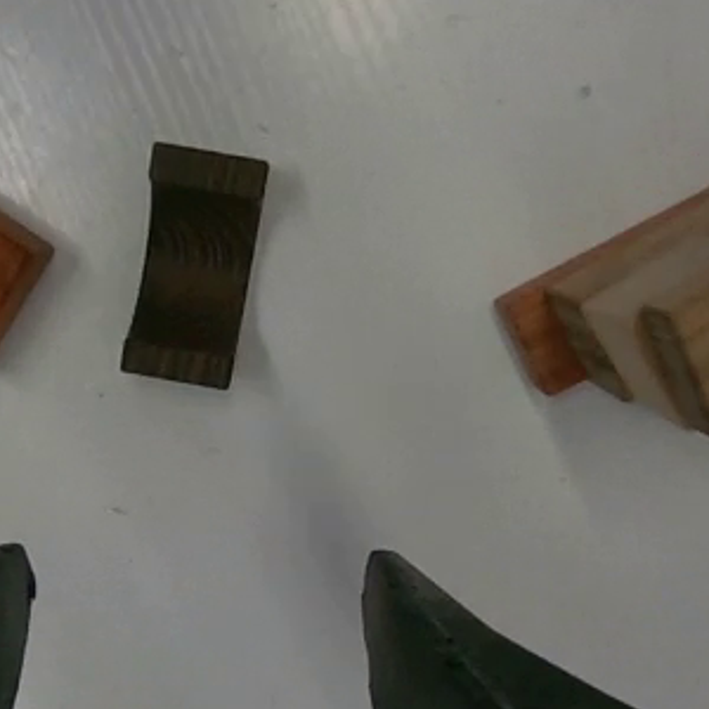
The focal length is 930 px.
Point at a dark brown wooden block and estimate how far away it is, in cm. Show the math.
Location: (204, 192)
Opposite edges: (172, 378), (212, 154)
Size in pixels = √((212 − 172)² + (378 − 154)²) = 228 px
Actual size ≈ 5.8 cm
Distance = focal length × actual size / size in pixels = 930 × 5.8 / 228 = 23.7 cm
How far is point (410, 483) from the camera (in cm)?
28.3
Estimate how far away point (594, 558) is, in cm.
28.7
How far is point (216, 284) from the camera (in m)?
0.257
